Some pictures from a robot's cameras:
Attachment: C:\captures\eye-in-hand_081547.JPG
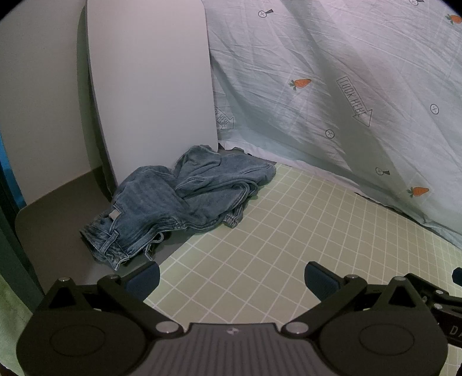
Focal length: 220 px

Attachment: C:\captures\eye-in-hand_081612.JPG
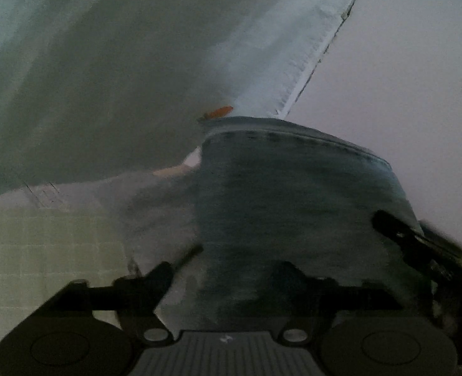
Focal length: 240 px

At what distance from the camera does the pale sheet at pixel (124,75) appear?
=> Approx. 32.0 cm
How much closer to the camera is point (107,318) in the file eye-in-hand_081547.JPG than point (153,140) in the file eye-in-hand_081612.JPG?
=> 38.5 cm
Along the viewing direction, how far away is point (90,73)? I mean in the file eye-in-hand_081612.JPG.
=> Approx. 28.0 cm
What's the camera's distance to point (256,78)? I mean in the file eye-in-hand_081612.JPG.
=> Approx. 39.1 cm
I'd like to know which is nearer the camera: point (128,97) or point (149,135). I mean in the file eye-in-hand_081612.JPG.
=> Point (128,97)
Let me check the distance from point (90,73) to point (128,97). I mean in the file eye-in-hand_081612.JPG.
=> Approx. 8.5 cm
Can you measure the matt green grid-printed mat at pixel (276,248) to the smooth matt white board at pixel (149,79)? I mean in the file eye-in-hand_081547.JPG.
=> Approx. 49.2 cm
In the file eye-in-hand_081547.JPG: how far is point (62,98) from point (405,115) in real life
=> Approx. 88.6 cm
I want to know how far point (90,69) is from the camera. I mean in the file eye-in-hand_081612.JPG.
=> Approx. 27.5 cm
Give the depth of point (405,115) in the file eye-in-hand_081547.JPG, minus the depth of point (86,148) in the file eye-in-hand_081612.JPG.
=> 7.2 cm
